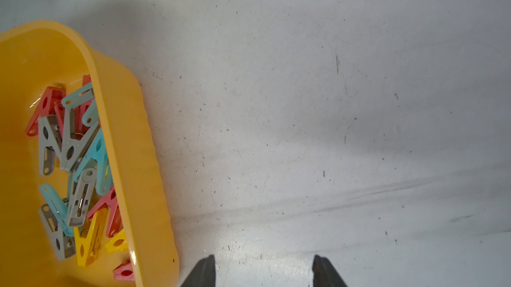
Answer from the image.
| gripper advance to level with the red peg at (123, 272) | 78 millimetres. |
| jaws-to-red clothespin at (54, 93) translation | Left: 212 millimetres, up: 24 millimetres, forward: 159 millimetres. |
| lateral gap from the jaws to the red peg at (123, 272) | Left: 136 millimetres. |
| Image vertical correction to aim the fingers at the red peg at (123, 272) | Down. |
